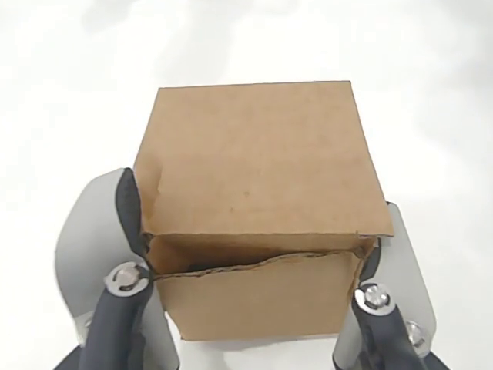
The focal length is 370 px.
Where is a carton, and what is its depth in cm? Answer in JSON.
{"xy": [257, 164], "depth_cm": 12.4}
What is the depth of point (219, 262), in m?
0.117
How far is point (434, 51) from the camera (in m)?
0.273
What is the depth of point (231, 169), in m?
0.123
